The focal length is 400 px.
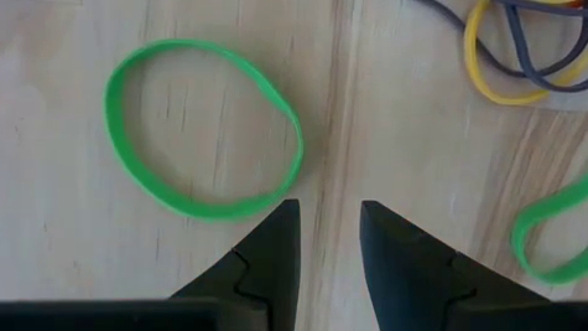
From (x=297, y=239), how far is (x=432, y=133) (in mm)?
67

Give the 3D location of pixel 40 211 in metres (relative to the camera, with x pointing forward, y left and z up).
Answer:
(0.130, 0.082, -0.015)

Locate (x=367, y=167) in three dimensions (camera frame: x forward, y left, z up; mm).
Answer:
(131, -24, -1)

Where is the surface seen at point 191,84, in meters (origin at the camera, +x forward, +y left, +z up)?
(0.121, 0.031, 0.024)

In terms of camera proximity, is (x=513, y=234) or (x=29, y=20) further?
(x=513, y=234)

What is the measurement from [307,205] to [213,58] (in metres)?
0.055

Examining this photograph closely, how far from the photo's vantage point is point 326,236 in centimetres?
13.7

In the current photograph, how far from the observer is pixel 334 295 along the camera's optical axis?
0.144 m

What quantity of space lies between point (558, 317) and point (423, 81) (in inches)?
3.77

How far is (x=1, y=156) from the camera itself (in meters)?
0.124

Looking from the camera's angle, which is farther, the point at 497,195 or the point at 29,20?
the point at 497,195

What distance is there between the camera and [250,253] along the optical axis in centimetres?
7.4

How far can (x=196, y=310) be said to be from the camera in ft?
0.115

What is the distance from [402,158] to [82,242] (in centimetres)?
10.9

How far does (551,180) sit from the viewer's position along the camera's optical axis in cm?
13.5

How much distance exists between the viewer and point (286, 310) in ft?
0.242

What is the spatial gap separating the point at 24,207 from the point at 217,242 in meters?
0.063

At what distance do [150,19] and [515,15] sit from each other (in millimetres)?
107

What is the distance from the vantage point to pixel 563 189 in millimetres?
136

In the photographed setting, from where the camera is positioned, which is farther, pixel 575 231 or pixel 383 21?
pixel 575 231

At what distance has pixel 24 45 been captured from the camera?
11.5cm
